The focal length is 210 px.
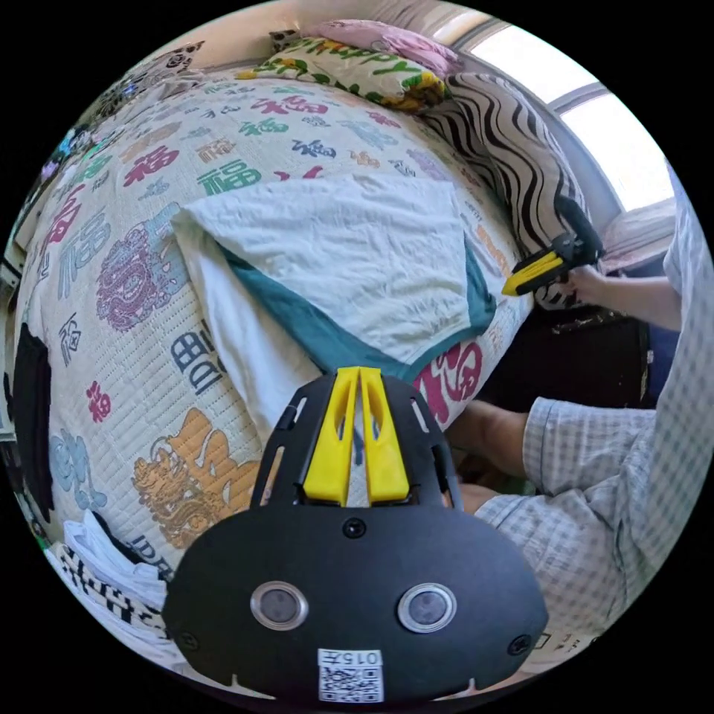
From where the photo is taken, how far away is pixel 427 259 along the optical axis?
0.975ft

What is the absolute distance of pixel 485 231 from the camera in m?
0.41

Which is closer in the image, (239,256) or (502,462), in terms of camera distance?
(239,256)

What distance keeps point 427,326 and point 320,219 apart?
0.21m

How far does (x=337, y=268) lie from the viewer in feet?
0.79

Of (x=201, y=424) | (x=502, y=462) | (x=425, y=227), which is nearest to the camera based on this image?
(x=201, y=424)

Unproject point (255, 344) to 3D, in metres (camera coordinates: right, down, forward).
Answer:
(-0.108, -0.020, 0.199)

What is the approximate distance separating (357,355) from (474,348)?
212 mm

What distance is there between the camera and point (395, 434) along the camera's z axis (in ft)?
0.26

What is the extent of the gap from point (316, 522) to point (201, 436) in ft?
0.64

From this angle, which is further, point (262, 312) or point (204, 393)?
point (262, 312)

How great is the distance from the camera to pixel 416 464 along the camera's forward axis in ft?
0.22

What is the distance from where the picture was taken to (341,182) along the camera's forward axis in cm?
25.5

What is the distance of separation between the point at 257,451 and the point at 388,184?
0.46 metres

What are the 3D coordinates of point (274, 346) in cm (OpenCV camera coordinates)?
(-8.9, -1.9, 20.7)

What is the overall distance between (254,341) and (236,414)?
0.253ft

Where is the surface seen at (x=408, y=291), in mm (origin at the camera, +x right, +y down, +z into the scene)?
(67, -100, 274)

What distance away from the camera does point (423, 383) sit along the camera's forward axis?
10.75 inches

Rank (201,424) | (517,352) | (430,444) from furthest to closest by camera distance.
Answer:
1. (517,352)
2. (201,424)
3. (430,444)

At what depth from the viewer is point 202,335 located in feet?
0.58

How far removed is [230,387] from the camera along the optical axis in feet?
0.61

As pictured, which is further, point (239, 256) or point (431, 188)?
point (431, 188)

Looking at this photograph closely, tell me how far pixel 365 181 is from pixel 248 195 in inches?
7.60
